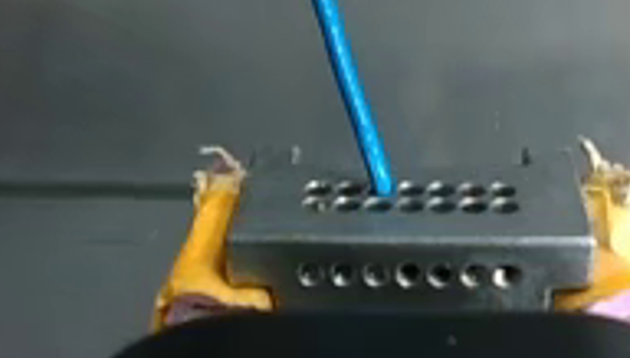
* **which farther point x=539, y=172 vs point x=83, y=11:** point x=83, y=11
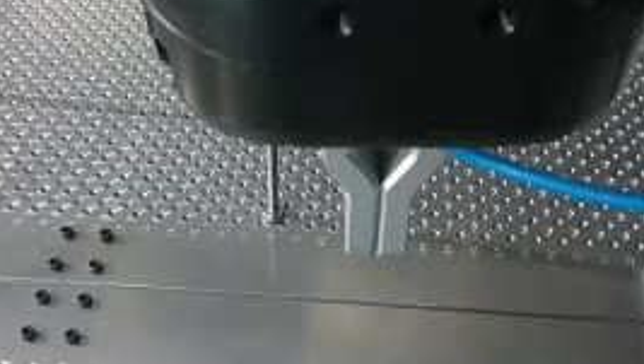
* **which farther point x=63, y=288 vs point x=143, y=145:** point x=143, y=145
